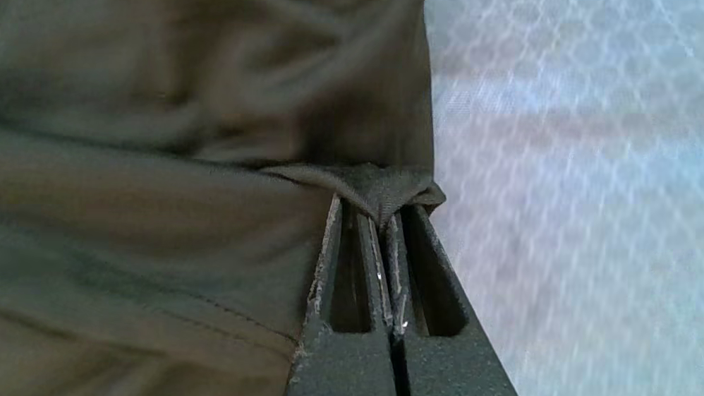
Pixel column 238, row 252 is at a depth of 16.0 cm.
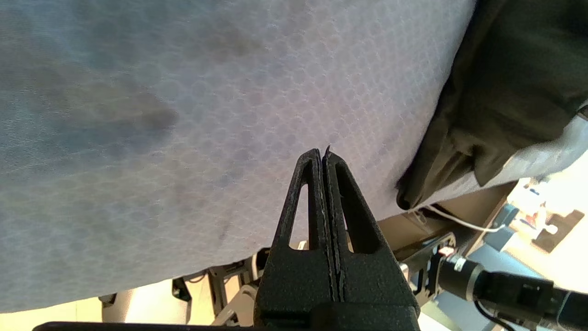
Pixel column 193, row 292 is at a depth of 73.2 cm.
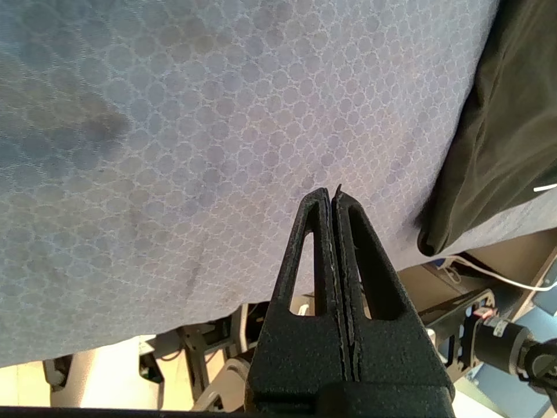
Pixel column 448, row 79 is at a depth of 21.2 cm.
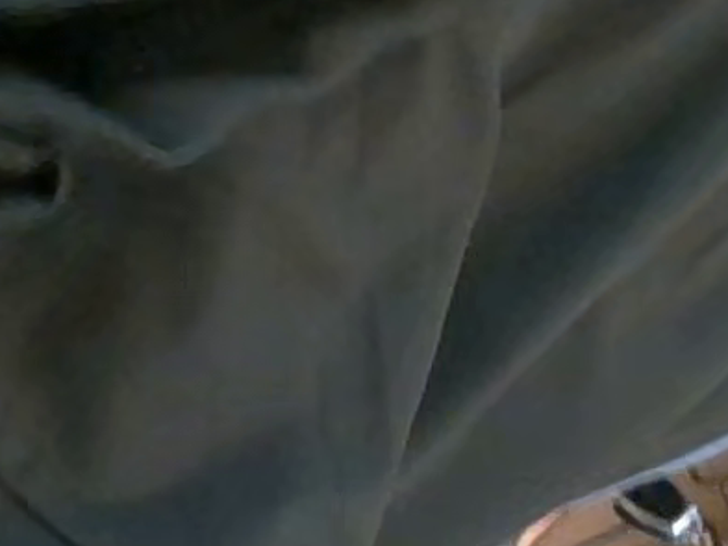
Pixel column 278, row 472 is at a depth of 19.8 cm.
